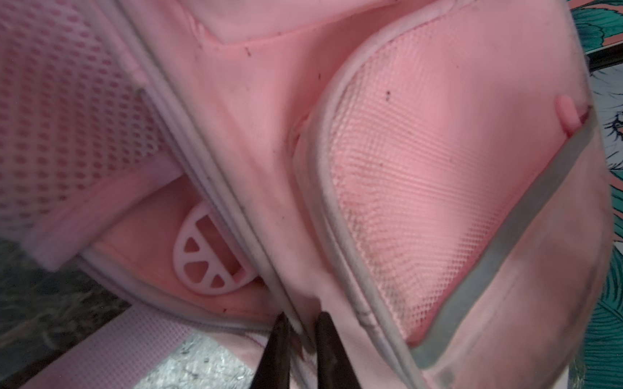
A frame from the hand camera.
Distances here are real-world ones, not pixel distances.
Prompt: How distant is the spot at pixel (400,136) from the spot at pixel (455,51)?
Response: About 5.5 cm.

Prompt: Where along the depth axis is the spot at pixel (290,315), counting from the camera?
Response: About 8.9 cm.

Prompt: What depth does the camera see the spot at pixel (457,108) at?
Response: About 10.4 cm.

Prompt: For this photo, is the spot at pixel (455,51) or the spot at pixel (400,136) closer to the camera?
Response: The spot at pixel (400,136).

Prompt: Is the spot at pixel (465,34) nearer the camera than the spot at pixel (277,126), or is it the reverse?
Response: The spot at pixel (277,126).

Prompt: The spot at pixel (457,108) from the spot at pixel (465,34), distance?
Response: About 3.4 cm.

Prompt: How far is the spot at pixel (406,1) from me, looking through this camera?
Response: About 9.3 cm.

